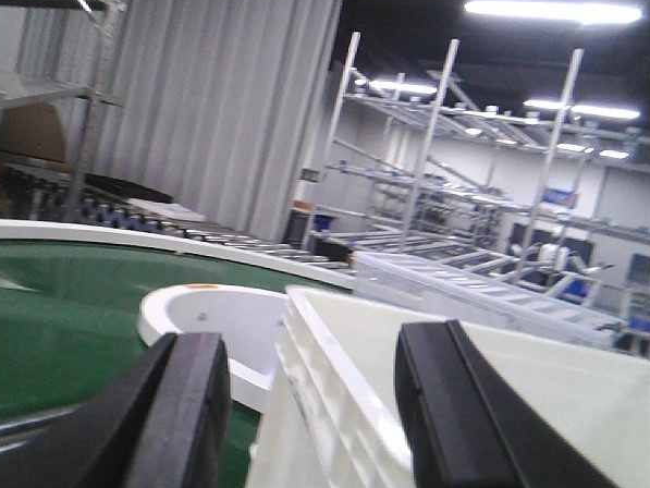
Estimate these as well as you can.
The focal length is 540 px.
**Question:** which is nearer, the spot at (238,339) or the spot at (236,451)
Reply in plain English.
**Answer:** Of the spot at (238,339) and the spot at (236,451), nearest the camera position is the spot at (236,451).

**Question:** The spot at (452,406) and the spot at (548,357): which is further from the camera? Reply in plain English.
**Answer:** Of the spot at (452,406) and the spot at (548,357), the more remote from the camera is the spot at (548,357).

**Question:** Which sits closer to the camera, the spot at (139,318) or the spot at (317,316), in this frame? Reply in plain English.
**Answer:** In the depth comparison of the spot at (139,318) and the spot at (317,316), the closer one is the spot at (317,316).

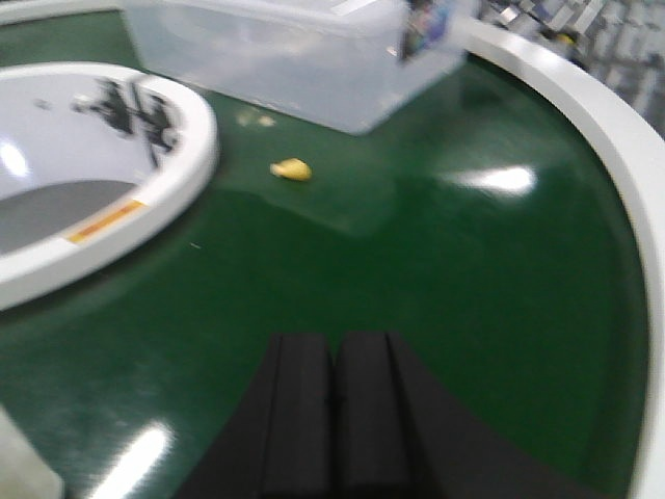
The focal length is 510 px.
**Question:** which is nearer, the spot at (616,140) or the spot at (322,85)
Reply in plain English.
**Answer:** Of the spot at (616,140) and the spot at (322,85), nearest the camera position is the spot at (616,140).

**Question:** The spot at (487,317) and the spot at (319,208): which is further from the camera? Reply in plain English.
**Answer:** Of the spot at (487,317) and the spot at (319,208), the more remote from the camera is the spot at (319,208).

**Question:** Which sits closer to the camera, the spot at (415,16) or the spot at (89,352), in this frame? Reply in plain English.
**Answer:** In the depth comparison of the spot at (415,16) and the spot at (89,352), the closer one is the spot at (89,352).

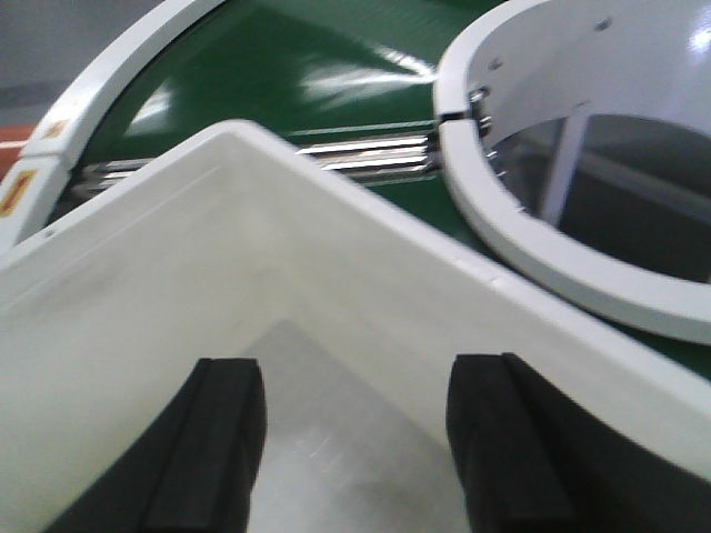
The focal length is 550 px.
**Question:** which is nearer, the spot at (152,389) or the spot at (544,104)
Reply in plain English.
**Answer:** Of the spot at (152,389) and the spot at (544,104), nearest the camera position is the spot at (152,389).

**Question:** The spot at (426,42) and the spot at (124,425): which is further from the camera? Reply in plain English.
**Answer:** Of the spot at (426,42) and the spot at (124,425), the more remote from the camera is the spot at (426,42).

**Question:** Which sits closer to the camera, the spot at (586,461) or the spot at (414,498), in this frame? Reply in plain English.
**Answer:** In the depth comparison of the spot at (586,461) and the spot at (414,498), the closer one is the spot at (586,461).

